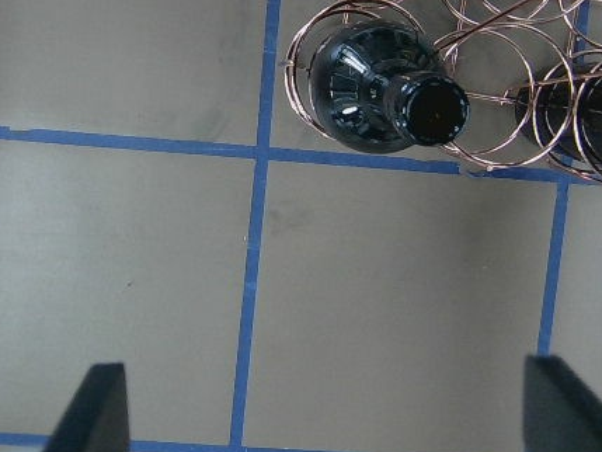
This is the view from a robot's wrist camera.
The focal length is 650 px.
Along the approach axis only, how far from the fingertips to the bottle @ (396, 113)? 9.1 cm.
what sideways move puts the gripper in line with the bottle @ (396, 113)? 3.4 cm right.
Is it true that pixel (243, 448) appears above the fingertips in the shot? No.
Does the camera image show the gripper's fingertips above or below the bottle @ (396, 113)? Below.
